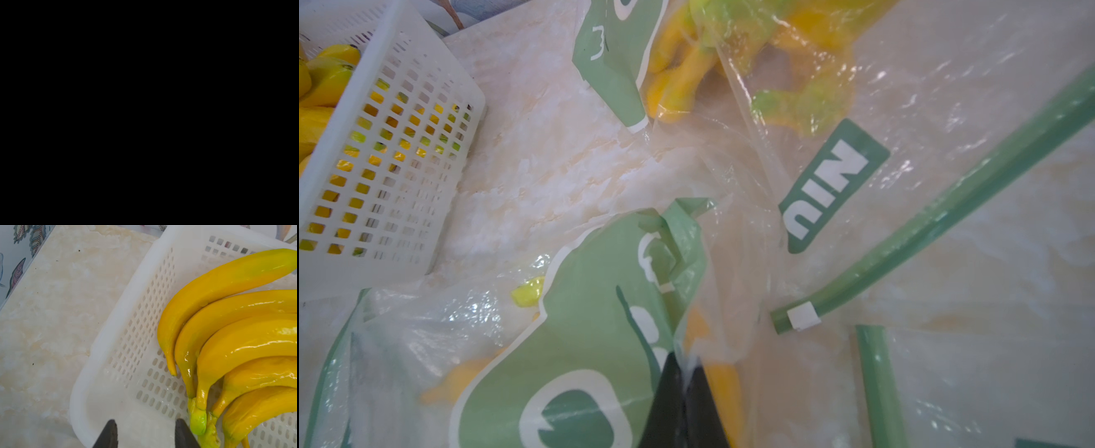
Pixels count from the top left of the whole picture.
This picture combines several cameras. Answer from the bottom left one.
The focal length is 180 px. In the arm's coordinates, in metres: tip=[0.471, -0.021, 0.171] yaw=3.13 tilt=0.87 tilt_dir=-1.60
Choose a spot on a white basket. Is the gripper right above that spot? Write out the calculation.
White basket: at (145, 264)
Spot straight below the gripper: (144, 417)
Gap right in the picture ≈ -0.001 m
Gap up in the picture ≈ 0.145 m
Picture right, in the arm's axes = (cos(yaw), sin(yaw)) = (cos(3.13), sin(3.13)) = (-1.000, 0.012)
Picture up, in the arm's axes = (-sin(yaw), cos(yaw)) = (-0.012, -1.000)
Move = gap right * picture right + gap up * picture up = -0.001 * (-1.000, 0.012) + 0.145 * (-0.012, -1.000) = (-0.001, -0.145) m
Target = tip + move = (0.471, -0.021) + (-0.001, -0.145) = (0.470, -0.166) m
Length of the move = sqrt((-0.001)^2 + (-0.145)^2) = 0.145 m
Lined up (within 0.02 m)? 0.145 >= 0.02, so no
